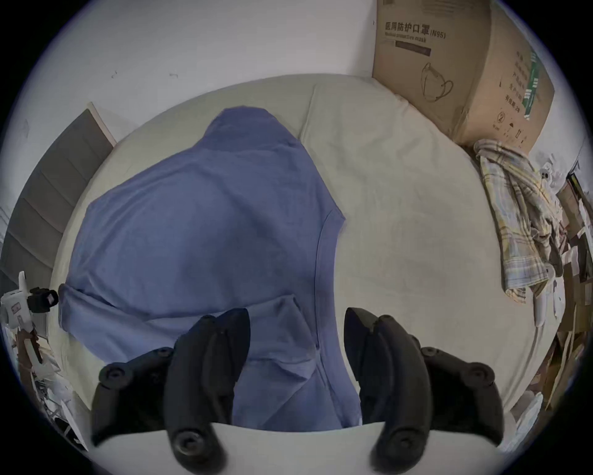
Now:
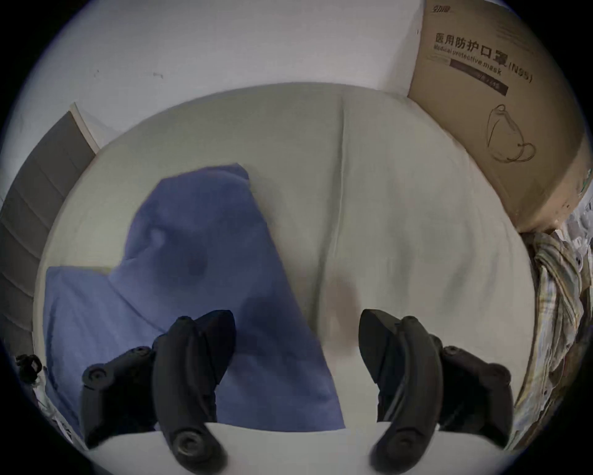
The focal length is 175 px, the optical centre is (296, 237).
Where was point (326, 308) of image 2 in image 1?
[303, 143]
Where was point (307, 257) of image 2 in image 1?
[295, 133]
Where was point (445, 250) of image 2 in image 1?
[364, 132]
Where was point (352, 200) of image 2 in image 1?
[315, 120]
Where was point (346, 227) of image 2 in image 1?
[312, 126]
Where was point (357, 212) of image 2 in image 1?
[317, 123]
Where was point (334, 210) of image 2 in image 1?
[307, 123]
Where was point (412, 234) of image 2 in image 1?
[344, 127]
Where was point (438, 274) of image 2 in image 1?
[359, 137]
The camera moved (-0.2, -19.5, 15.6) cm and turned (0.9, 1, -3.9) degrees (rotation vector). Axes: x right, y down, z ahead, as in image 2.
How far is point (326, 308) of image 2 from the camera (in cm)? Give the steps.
In image 1: (303, 143)
Lens distortion: too large to triangulate
Estimated depth ≈ 10.7 cm
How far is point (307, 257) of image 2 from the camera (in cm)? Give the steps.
In image 1: (295, 133)
Lens distortion: too large to triangulate
Estimated depth ≈ 12.5 cm
